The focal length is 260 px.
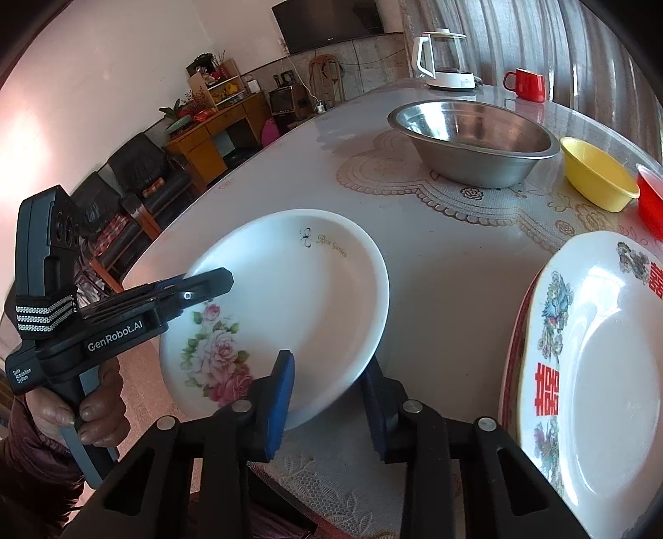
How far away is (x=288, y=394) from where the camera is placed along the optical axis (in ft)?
0.312

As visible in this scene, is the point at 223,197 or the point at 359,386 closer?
the point at 359,386

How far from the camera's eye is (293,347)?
5.62 inches

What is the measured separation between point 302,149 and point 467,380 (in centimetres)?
35.7

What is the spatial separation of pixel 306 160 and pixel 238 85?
10.352 ft

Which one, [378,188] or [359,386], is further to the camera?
[378,188]

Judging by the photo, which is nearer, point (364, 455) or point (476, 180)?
point (364, 455)

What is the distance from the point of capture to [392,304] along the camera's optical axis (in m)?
0.147

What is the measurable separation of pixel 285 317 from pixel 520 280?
155mm

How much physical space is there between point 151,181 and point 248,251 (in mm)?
2627

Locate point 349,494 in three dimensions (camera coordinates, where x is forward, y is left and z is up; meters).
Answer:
(0.091, -0.011, -0.097)

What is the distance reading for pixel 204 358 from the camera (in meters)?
0.149

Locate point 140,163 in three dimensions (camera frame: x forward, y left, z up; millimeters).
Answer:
(1808, 1850, 1252)

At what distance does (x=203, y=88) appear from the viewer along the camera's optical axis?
1.896 meters

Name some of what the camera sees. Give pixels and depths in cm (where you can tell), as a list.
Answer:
- red bowl (650, 202)
- steel bowl (472, 137): 21.3 cm
- yellow bowl (596, 174)

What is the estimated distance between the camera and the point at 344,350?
12.5 cm

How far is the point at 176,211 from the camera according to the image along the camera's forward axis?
2272mm

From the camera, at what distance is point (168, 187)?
75.84 inches
